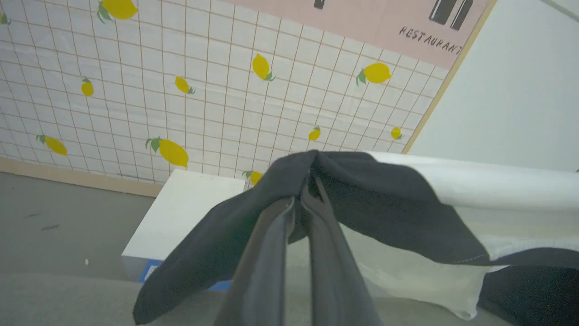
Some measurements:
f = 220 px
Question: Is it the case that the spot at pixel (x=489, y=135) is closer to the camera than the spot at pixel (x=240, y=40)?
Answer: no

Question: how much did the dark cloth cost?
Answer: can't tell from a photo

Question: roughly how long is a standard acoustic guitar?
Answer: it's about one metre long.

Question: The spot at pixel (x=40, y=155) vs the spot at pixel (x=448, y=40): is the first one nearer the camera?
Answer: no

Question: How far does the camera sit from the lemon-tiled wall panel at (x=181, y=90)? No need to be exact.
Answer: 55 cm

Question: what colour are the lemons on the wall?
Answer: they're yellow.

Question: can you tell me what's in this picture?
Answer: a gripper is holding up a piece of dark fabric, with a white box-like object, some pale cloth and a decorated backdrop behind it.

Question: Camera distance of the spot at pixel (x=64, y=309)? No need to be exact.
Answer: 20 cm

